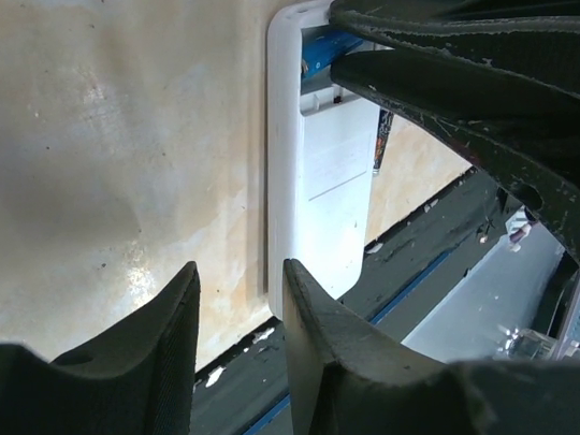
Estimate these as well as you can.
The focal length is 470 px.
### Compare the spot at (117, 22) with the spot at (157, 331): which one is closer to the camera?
the spot at (157, 331)

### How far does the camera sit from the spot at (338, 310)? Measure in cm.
10.6 centimeters

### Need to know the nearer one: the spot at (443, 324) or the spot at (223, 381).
the spot at (223, 381)

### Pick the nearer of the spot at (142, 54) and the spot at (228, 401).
the spot at (142, 54)

